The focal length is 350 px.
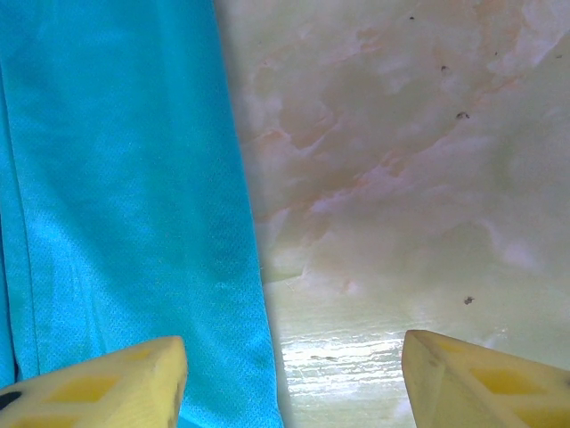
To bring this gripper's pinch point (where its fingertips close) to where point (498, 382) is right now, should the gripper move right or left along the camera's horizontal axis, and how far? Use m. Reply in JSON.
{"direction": "right", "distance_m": 0.042}

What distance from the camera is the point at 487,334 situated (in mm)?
135

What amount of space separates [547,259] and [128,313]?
17.6 centimetres

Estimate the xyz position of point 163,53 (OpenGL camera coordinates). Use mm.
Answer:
(-53, 69, -148)

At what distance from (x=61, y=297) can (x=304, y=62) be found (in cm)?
15.7

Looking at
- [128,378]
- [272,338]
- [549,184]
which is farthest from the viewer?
[272,338]

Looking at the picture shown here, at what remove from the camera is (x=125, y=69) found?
0.15 m

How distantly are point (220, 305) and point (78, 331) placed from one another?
2.97 inches

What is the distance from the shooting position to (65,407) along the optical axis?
0.06 metres

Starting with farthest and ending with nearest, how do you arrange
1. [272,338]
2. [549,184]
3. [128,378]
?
[272,338] → [549,184] → [128,378]

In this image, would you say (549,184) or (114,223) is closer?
(549,184)

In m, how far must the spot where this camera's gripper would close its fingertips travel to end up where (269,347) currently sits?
0.06

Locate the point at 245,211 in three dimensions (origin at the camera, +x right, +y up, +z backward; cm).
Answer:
(-1.8, 0.1, -14.7)

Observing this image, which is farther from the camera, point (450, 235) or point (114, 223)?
point (114, 223)

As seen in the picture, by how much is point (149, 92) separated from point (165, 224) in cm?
5.8

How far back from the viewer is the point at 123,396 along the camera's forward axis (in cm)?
6.3

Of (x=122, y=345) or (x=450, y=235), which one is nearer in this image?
(x=450, y=235)

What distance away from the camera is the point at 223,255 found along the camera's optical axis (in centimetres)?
15.0

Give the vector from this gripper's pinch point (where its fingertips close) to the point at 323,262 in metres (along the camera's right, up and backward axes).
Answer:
(0.013, 0.016, -0.053)

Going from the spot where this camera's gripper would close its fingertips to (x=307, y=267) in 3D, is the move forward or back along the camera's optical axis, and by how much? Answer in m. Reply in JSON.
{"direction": "forward", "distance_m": 0.054}

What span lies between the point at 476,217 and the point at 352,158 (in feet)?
0.17

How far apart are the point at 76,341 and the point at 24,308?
0.03 meters

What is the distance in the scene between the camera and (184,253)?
0.508 ft

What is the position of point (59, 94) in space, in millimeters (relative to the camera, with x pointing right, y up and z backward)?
(-104, 55, -157)

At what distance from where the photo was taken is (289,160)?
0.14 meters

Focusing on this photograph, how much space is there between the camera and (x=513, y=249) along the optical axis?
0.13 meters

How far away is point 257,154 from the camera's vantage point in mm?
147
